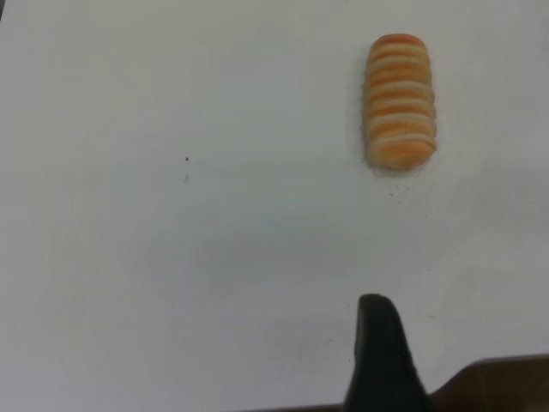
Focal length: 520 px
i need the depth for the surface at (165, 132)
Measure in millimeters. -> 502mm
Guess how far the surface at (371, 188) is from the lens. Measure in millimeters. -> 466mm
How far would I have to move to get from the surface at (62, 75) to the surface at (394, 51) in a straight line (millimeters)? -> 330mm
Let me know the depth of the surface at (45, 290). Measure in millimeters. -> 425mm
Camera distance of the surface at (430, 321) (millimeters)? -> 403mm
Give the depth of the surface at (387, 287) relative to the camera. Measure in millimeters. -> 418mm
Can you estimate how far the surface at (371, 188) is from the surface at (165, 132) (millimeters)? -> 202mm
